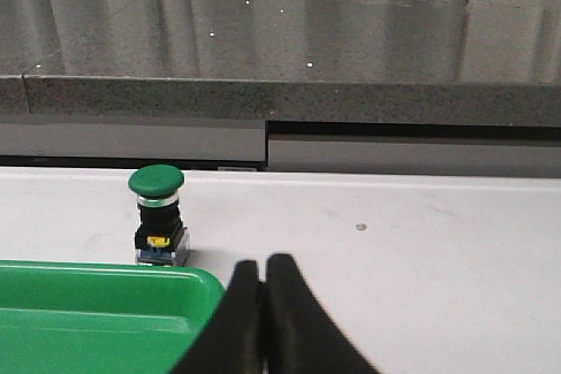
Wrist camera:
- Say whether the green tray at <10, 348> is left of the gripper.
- yes
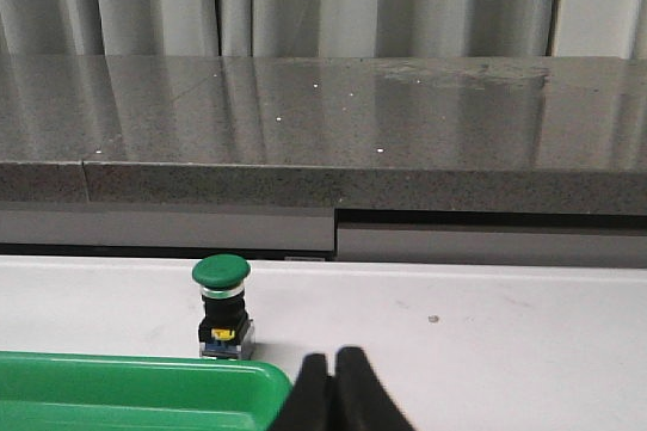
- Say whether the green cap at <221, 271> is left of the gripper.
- yes
